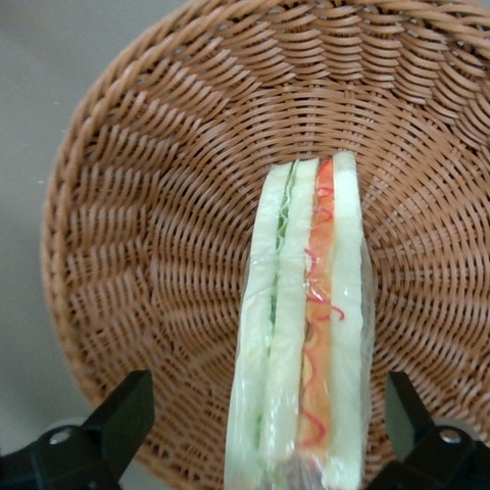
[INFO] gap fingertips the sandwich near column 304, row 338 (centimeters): 2.7
